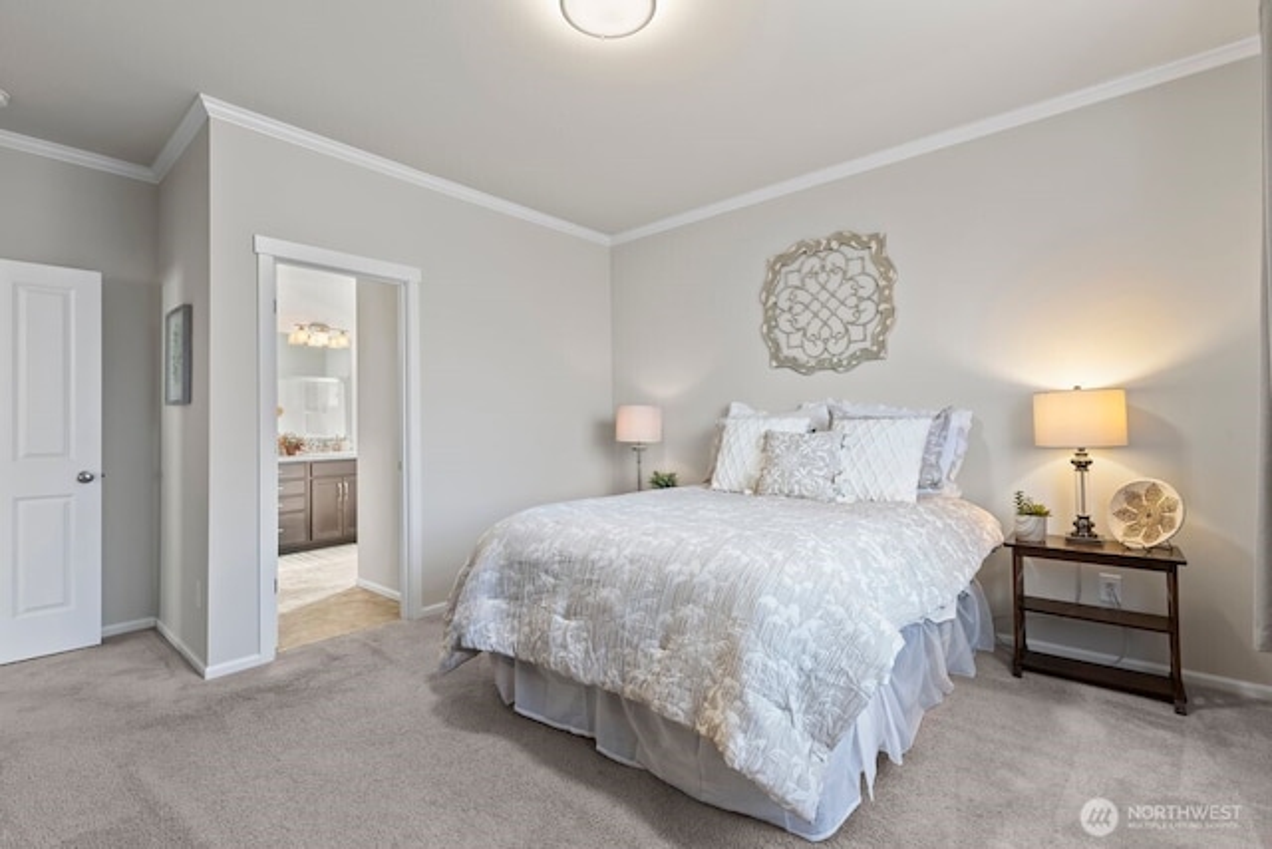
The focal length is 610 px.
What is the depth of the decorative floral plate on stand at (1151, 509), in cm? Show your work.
Endpoints: (1109, 513), (1184, 513)
Real span ≈ 31.5 cm
Span in the image = 1184 - 1109 = 75 px
Depth = focal length × real span / span in the image = 610 × 31.5 / 75 = 256.2 cm
